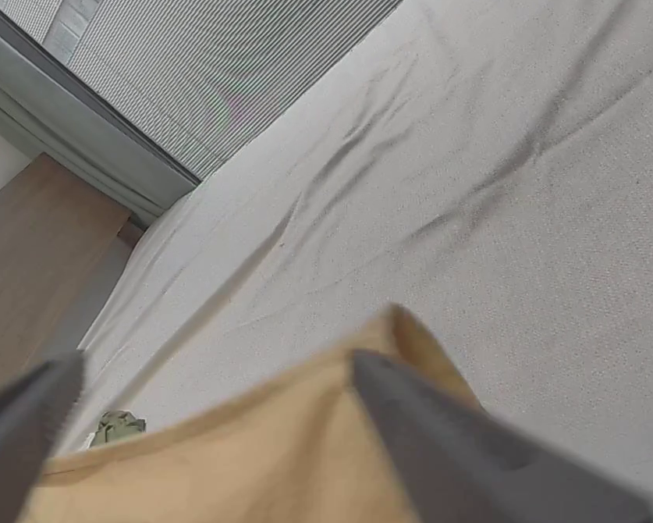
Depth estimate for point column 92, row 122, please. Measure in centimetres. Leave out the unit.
103.6
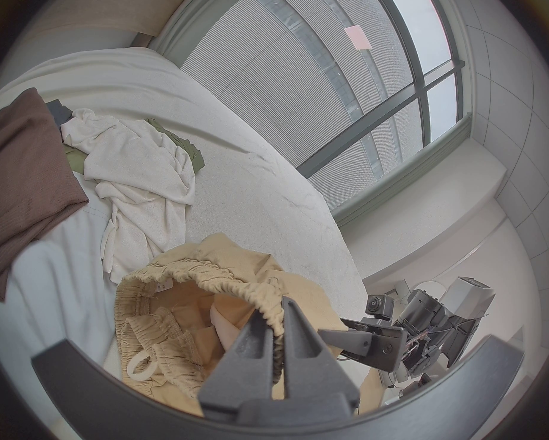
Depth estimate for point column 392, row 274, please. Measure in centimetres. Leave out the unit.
191.6
